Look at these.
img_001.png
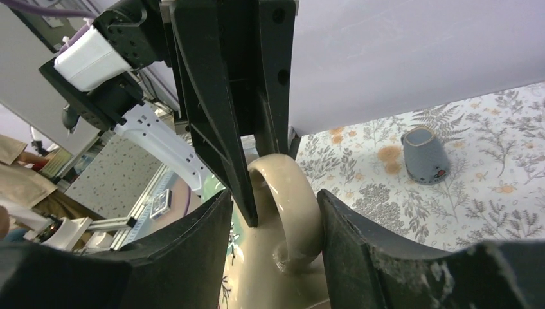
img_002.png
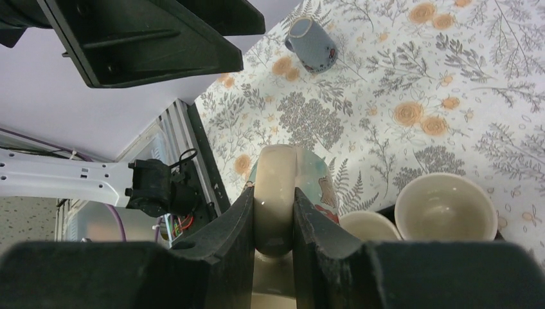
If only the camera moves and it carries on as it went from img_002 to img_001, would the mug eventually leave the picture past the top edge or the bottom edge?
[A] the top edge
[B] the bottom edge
[B]

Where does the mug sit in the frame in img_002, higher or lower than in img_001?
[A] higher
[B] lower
[A]

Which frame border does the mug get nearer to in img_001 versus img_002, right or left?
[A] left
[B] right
[B]

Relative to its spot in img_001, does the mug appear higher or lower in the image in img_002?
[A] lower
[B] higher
[B]

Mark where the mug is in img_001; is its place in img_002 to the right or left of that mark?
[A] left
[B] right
[A]

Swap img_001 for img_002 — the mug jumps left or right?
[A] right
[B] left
[B]

